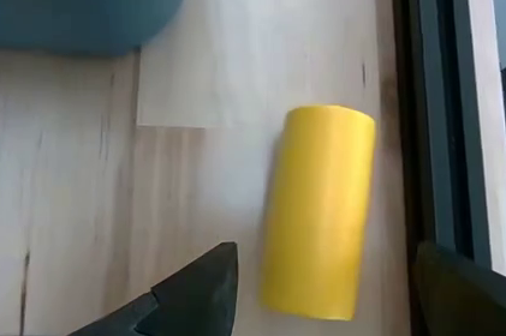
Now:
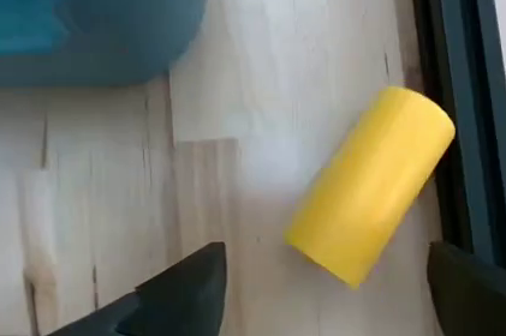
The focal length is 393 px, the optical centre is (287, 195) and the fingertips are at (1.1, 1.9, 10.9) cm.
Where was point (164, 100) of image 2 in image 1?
[131, 78]
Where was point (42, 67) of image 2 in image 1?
out of view
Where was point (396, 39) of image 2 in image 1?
[374, 49]
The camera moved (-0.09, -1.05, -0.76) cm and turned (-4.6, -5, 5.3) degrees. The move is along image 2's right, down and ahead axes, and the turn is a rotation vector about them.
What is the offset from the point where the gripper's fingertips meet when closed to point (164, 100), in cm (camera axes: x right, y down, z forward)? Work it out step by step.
Same point in image 1: (131, 78)
Lens distortion: small
Without the rotation = (131, 78) rotated by (4.6, 5, -5.3) degrees = (155, 61)
Parallax in y = 61 - 100 = -39 px
Pixels from centre = 61 - 195 = -134 px
Depth = (focal length * move down - pixels from centre * move ahead) / parallax = (393 * (-1.05) - (-134) * (-0.76)) / (-39) = (-412.65 - 101.84) / (-39) = -514.49 / (-39) = 13.2 cm
Right of the camera = (x - centre x) * depth / focal length = (164 - 287) * 13.2 / 393 = -4.1 cm
Down from the camera = (y - centre y) * depth / focal length = (100 - 195) * 13.2 / 393 = -3.2 cm
From the fingertips = (right, down, depth) - fingertips = (-4.1, -3.2, 13.2) - (1.1, 1.9, 10.9) = (-5.2, -5.1, 2.3) cm
Between the fingers? no
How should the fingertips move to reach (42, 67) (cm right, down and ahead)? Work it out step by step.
Same point in image 1: out of view, so can't triangulate
Estimated depth: about 10.4 cm
Right of the camera = (x - centre x) * depth / focal length = (42 - 287) * 10.4 / 393 = -6.5 cm
Down from the camera = (y - centre y) * depth / focal length = (67 - 195) * 10.4 / 393 = -3.4 cm
From the fingertips = (right, down, depth) - fingertips = (-6.5, -3.4, 10.4) - (1.1, 1.9, 10.9) = (-7.6, -5.3, -0.5) cm
Between the fingers? no
